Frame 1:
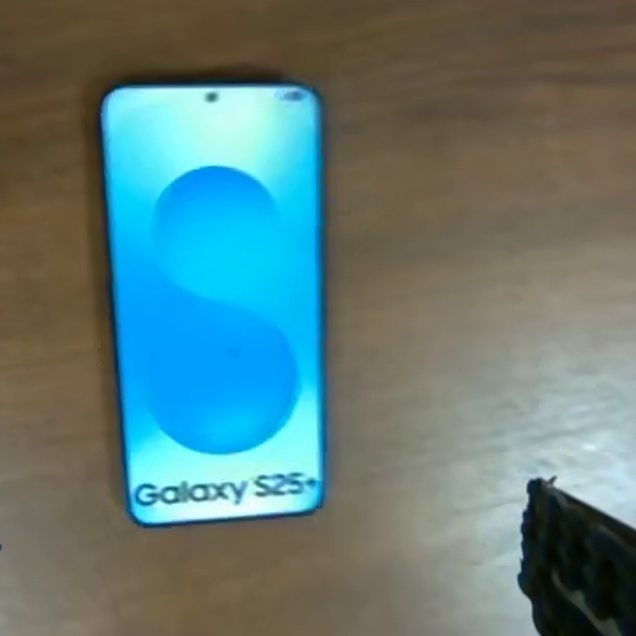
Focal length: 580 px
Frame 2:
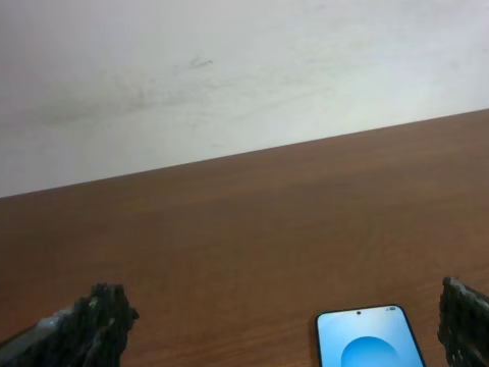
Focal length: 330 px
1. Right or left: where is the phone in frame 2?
Right.
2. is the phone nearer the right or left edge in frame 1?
Left.
